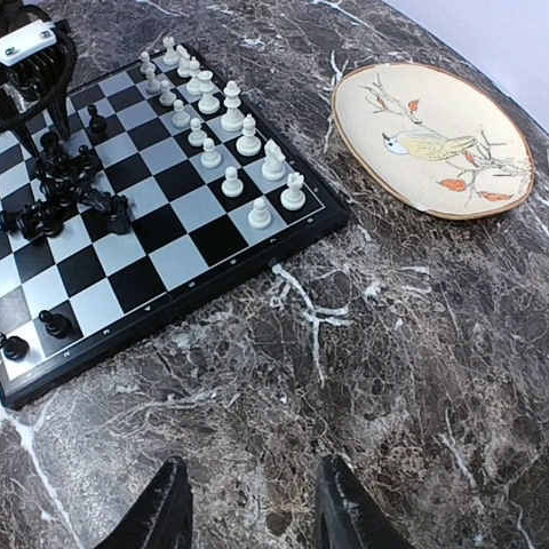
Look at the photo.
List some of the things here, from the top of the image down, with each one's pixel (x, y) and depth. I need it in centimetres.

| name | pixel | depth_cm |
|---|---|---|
| white chess piece | [172, 58] | 35.8 |
| white chess piece | [152, 85] | 33.9 |
| white chess piece | [193, 86] | 33.5 |
| white chess piece | [167, 98] | 33.0 |
| white chess piece | [208, 104] | 32.1 |
| white chess piece | [181, 118] | 31.6 |
| white chess piece | [232, 119] | 30.9 |
| black chess piece | [97, 124] | 31.7 |
| white chess piece | [197, 137] | 30.5 |
| plate with bird painting | [437, 143] | 32.0 |
| white chess piece | [248, 144] | 29.8 |
| white chess piece | [211, 159] | 29.5 |
| white chess piece | [273, 168] | 28.4 |
| white chess piece | [232, 187] | 28.4 |
| white chess piece | [293, 198] | 27.8 |
| white chess piece | [260, 217] | 27.2 |
| black chess piece | [57, 325] | 23.7 |

